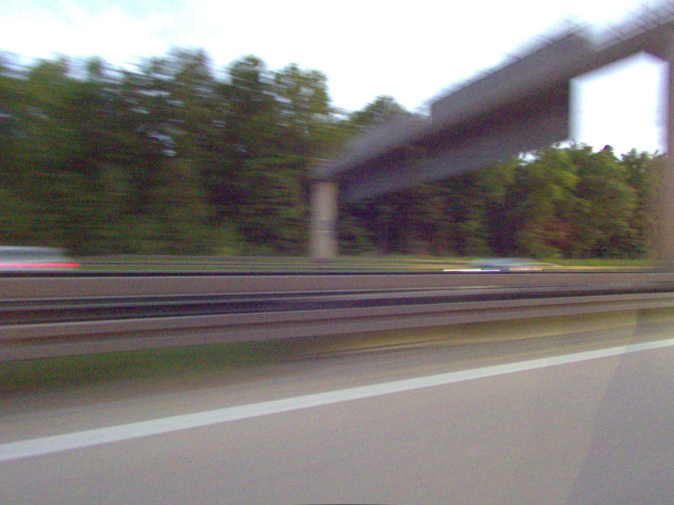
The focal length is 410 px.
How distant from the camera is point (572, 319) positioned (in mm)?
8188

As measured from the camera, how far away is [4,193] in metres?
31.6

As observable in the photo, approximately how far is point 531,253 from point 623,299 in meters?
57.4

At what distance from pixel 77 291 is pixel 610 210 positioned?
238 ft

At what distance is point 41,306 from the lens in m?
5.78

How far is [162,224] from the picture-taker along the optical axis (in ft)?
116

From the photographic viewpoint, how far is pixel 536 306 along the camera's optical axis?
7236 millimetres

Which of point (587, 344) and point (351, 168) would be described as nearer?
point (587, 344)

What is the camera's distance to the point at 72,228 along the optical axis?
113ft

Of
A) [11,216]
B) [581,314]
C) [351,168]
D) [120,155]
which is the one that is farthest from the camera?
[120,155]

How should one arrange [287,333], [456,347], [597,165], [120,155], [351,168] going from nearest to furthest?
[287,333] < [456,347] < [351,168] < [120,155] < [597,165]

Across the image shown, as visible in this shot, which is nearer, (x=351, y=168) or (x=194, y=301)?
(x=194, y=301)

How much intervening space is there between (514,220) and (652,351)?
238 feet

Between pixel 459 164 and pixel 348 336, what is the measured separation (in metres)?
16.2

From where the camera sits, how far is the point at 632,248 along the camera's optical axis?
229ft

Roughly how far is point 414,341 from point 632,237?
264ft

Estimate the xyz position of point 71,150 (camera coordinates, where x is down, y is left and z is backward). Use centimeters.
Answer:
(-824, 2228, -3552)

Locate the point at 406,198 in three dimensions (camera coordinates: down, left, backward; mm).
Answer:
(-7342, -10022, -59002)

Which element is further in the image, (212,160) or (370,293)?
(212,160)

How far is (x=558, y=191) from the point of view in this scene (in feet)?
184

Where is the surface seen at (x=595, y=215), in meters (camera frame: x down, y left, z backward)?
(-5.47, -39.49, -62.16)

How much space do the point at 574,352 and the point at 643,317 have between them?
4.37 meters

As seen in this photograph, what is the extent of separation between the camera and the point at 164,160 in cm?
4015
